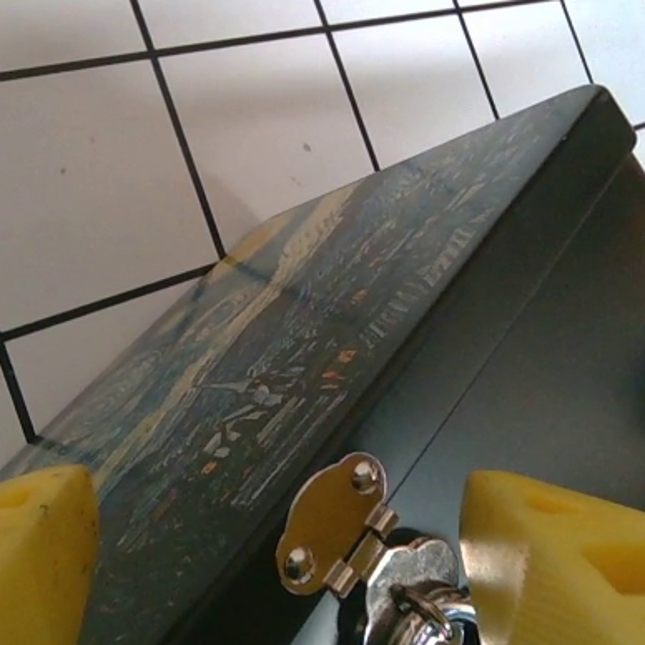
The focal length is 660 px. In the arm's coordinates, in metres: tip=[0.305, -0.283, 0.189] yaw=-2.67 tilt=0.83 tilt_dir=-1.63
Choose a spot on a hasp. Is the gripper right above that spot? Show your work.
Hasp: at (331, 526)
Where the gripper would land: (255, 495)
Offset right in the image ≈ 0.009 m
Offset up in the image ≈ -0.004 m
Image right, in the arm's axes = (cos(yaw), sin(yaw)) = (cos(-2.67), sin(-2.67)) = (-0.891, -0.454)
Image up, in the arm's axes = (-sin(yaw), cos(yaw)) = (0.454, -0.891)
Move = offset right × image right + offset up × image up = 0.009 × (-0.891, -0.454) + (-0.004) × (0.454, -0.891) = (-0.010, -0.001) m
Goal = tip + move = (0.305, -0.283) + (-0.010, -0.001) = (0.295, -0.284) m
Distance to move = √((-0.010)² + (-0.001)²) = 0.010 m
Lined up (within 0.02 m)? 0.010 < 0.02, so yes
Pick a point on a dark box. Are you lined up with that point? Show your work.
Dark box: at (404, 258)
Where the gripper would land: (255, 495)
Offset right in the image ≈ 0.045 m
Offset up in the image ≈ 0.046 m
Image right, in the arm's axes = (cos(yaw), sin(yaw)) = (cos(-2.67), sin(-2.67)) = (-0.891, -0.454)
Image up, in the arm's axes = (-sin(yaw), cos(yaw)) = (0.454, -0.891)
Move = offset right × image right + offset up × image up = 0.045 × (-0.891, -0.454) + 0.046 × (0.454, -0.891) = (-0.019, -0.061) m
Goal = tip + move = (0.305, -0.283) + (-0.019, -0.061) = (0.286, -0.344) m
Distance to move = √((-0.019)² + (-0.061)²) = 0.064 m
Lined up (within 0.02 m)? 0.064 ≥ 0.02, so no
